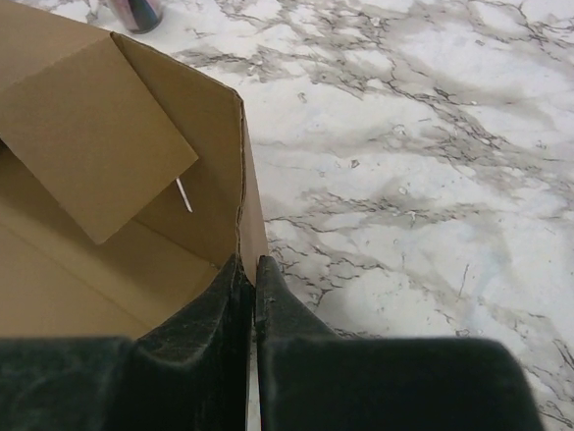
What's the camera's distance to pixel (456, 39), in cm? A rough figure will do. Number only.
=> 36
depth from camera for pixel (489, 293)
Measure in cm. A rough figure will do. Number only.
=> 27
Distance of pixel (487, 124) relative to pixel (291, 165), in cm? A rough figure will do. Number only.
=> 15
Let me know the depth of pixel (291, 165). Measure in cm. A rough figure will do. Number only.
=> 33
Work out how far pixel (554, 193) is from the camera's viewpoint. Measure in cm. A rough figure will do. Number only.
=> 29
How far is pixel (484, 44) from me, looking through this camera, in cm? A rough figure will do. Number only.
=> 35
